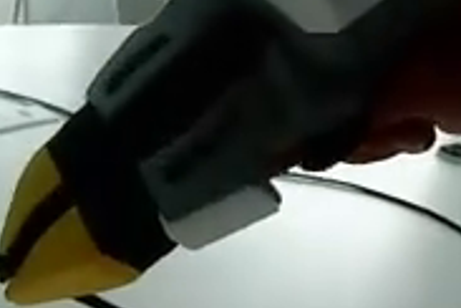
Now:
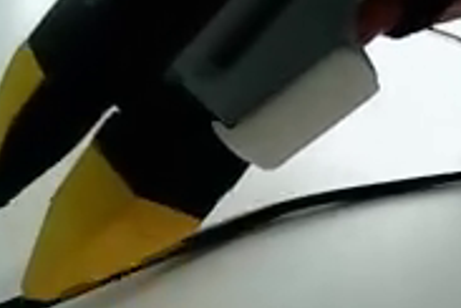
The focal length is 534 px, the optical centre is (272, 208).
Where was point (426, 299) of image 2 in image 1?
out of view
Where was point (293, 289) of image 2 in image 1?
out of view
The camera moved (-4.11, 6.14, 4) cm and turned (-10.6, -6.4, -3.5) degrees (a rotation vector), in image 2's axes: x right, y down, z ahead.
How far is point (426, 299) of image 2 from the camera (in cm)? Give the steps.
In image 1: out of view, so can't triangulate
Depth ≈ 19.9 cm
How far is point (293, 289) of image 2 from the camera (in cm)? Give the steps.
In image 1: out of view, so can't triangulate
Depth ≈ 18.6 cm
